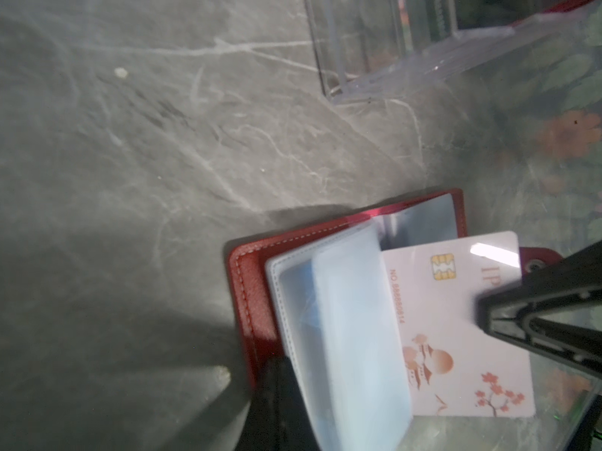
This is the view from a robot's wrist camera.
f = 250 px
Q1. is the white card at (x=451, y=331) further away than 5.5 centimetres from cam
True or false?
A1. True.

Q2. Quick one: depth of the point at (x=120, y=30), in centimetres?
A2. 7.3 centimetres.

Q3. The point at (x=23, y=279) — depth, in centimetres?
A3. 5.9 centimetres.

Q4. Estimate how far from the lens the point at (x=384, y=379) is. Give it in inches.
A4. 4.8 inches.

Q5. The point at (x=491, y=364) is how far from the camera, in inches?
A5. 4.8 inches.

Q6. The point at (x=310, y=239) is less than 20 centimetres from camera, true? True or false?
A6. True.

